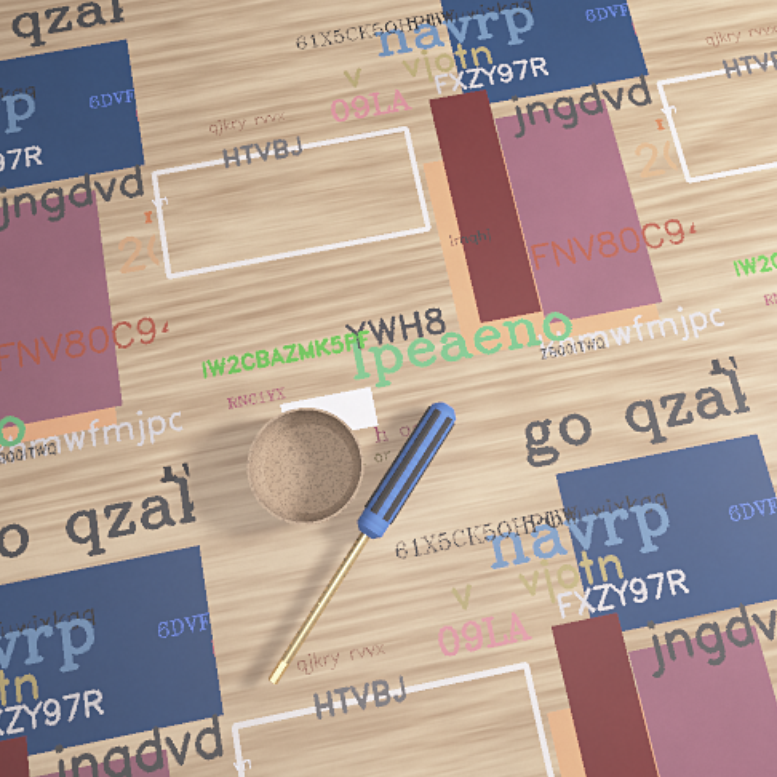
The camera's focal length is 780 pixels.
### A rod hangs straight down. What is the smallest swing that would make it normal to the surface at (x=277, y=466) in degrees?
0

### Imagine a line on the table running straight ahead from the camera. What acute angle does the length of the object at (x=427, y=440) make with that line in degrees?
28

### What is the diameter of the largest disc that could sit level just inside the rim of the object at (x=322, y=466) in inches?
2.0

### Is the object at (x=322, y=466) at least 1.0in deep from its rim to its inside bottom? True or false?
False

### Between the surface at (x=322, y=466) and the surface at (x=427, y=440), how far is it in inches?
2.0

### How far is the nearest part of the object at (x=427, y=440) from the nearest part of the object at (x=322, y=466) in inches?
0.3

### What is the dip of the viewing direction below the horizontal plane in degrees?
80

